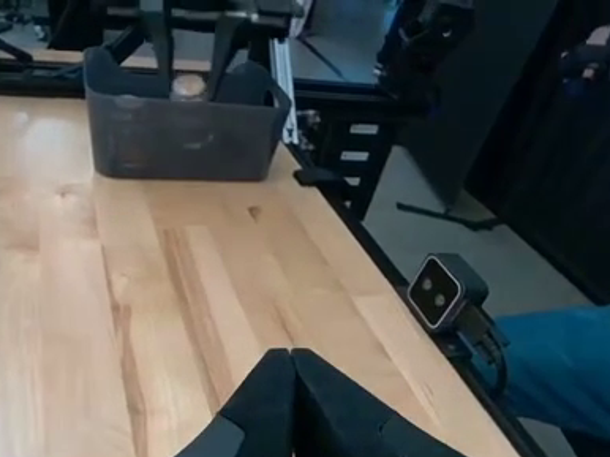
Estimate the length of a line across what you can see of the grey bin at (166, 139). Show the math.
Actual size ≈ 18.4 cm
Edges: (88, 110), (282, 129)
Size in pixels = √((282 − 88)² + (129 − 110)²) = 195 px
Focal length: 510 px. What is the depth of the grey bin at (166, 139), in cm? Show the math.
Distance = focal length × actual size / size in pixels = 510 × 18.4 / 195 = 48.1 cm
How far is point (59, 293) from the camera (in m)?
0.361
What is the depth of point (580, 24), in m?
1.813
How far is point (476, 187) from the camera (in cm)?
235.7
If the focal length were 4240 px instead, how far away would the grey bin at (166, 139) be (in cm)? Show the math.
Distance = focal length × actual size / size in pixels = 4240 × 18.4 / 195 = 400.1 cm
